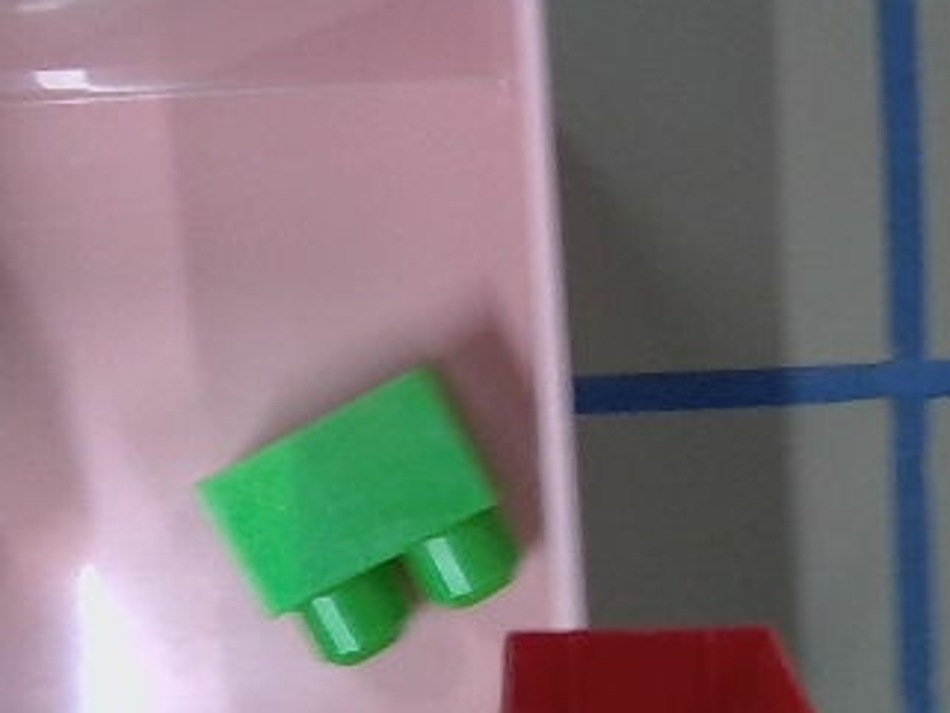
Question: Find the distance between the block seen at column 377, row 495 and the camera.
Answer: About 324 millimetres

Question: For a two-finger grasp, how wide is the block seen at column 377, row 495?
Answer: About 62 millimetres

